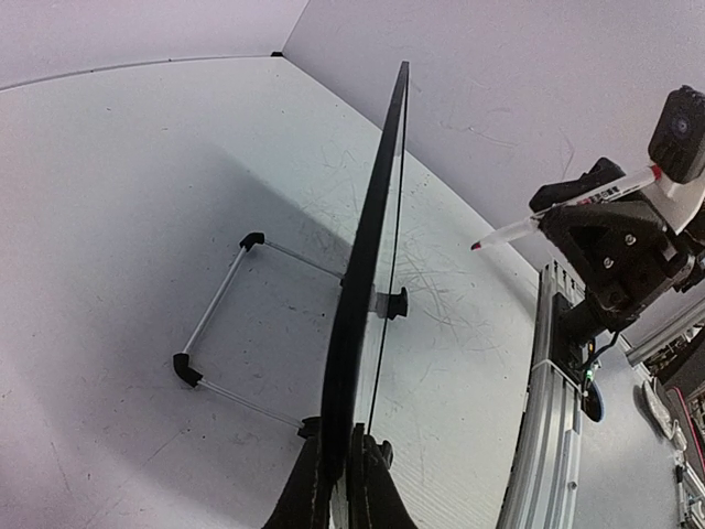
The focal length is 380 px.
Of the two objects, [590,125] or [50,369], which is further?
[590,125]

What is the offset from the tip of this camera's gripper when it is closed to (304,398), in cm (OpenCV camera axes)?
(-3.0, 5.6, 18.0)

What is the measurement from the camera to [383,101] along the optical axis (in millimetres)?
707

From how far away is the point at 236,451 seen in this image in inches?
8.68

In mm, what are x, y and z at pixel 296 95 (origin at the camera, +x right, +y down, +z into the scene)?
(-82, -288, 621)

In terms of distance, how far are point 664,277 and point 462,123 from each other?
0.552 meters

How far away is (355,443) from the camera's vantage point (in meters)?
0.081

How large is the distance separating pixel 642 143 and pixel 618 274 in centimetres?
51.8

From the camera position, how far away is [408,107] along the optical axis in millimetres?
688

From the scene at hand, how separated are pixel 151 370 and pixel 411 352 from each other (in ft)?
0.790

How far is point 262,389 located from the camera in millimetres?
261

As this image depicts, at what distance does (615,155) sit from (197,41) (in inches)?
29.93

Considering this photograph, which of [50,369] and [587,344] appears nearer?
[50,369]

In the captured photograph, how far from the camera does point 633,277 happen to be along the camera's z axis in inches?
7.20

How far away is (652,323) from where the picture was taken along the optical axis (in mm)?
622

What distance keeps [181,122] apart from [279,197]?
16.1 cm

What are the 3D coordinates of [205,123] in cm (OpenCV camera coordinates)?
(-17.5, -16.9, 43.4)

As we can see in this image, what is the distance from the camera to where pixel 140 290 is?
0.258 meters

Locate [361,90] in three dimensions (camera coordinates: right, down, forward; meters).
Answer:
(0.038, -0.342, 0.720)

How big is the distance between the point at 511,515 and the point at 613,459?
0.941 ft

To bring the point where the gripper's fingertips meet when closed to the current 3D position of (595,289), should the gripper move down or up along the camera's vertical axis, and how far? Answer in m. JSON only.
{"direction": "up", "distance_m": 0.032}

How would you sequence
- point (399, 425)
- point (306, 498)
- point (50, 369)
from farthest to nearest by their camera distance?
point (399, 425), point (50, 369), point (306, 498)

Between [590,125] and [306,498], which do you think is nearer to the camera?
[306,498]

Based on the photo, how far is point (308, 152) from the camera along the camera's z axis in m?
0.508

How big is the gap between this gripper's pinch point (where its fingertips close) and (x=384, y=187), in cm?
7.1

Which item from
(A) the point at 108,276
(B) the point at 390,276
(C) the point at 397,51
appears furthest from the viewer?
(C) the point at 397,51

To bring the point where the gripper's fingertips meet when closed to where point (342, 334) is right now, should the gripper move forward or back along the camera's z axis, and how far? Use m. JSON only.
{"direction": "back", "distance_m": 0.024}
